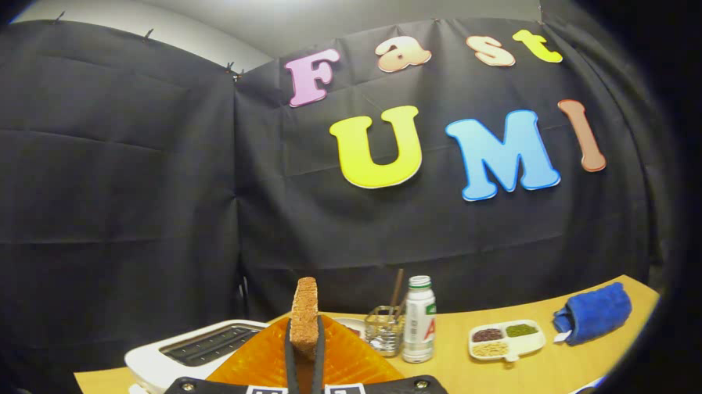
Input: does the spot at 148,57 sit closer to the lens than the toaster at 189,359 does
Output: No.
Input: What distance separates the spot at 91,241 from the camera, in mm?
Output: Approx. 429 millimetres.
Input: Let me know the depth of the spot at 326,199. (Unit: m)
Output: Approx. 0.863 metres.
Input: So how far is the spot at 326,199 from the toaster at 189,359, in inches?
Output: Approx. 28.3 inches.
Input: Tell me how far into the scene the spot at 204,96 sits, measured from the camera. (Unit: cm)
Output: Approx. 90.4 centimetres.
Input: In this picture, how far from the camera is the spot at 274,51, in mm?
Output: Approx. 1996 millimetres.
